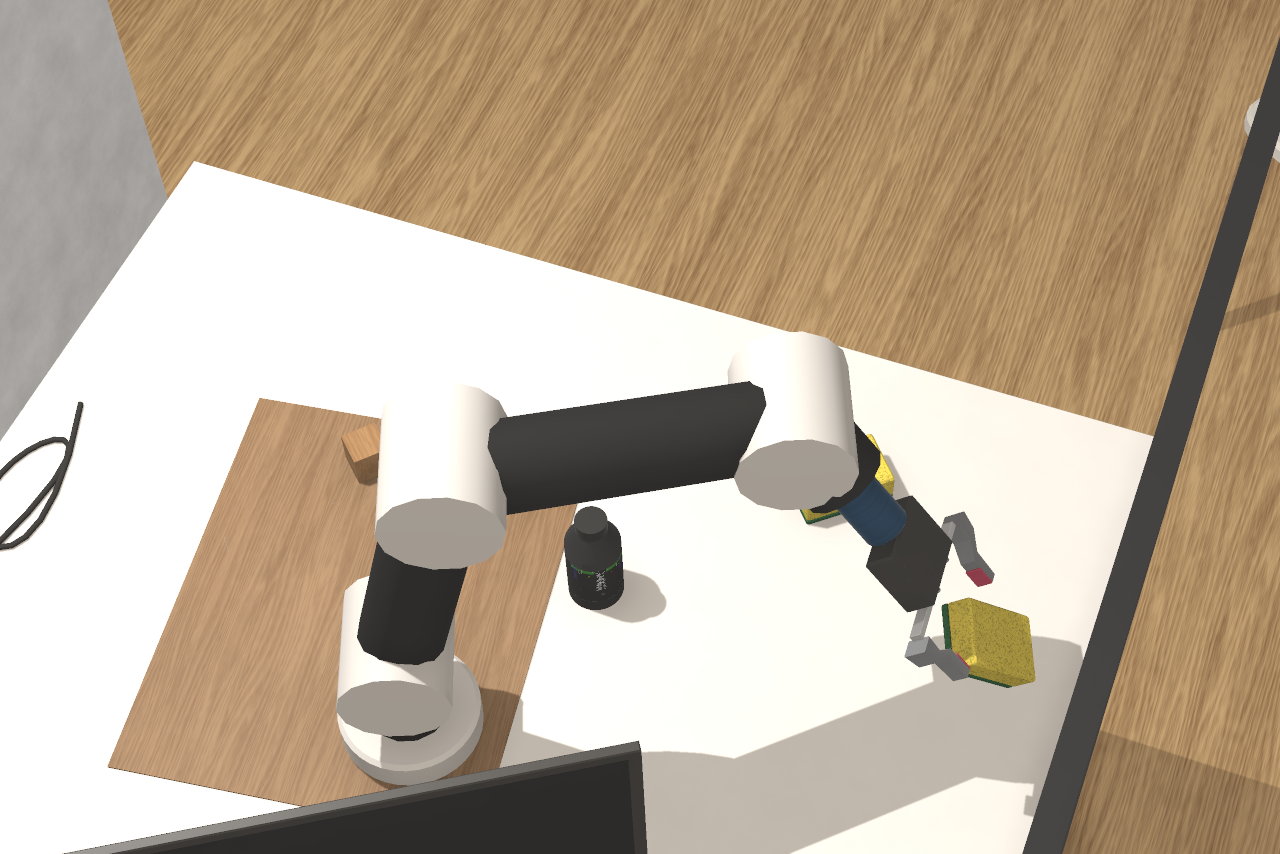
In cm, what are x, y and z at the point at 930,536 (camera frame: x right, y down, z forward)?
(24.2, 9.1, 180.0)

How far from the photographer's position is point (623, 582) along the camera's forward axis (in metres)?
2.021

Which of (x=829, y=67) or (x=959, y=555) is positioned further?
(x=829, y=67)

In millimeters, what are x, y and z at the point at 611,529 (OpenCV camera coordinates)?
(-26, 93, 1959)

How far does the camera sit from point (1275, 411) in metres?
3.201

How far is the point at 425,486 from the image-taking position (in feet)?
5.165

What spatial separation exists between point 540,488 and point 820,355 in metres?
0.255

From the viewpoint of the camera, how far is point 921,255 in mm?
3398

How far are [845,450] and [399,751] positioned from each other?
50.7cm

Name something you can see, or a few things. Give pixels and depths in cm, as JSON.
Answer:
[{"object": "bottle", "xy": [594, 560], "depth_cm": 195.2}, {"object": "block", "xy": [363, 451], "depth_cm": 208.6}]

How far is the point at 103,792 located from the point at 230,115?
6.269ft

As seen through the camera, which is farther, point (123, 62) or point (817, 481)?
point (123, 62)

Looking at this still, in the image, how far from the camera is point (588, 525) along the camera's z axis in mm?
1938

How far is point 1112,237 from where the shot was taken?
3.409 meters

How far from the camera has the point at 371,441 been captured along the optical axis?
2.093 meters

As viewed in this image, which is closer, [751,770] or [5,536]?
[751,770]

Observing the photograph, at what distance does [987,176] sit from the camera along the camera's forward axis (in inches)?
137.49

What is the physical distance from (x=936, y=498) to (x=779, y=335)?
42.6 centimetres
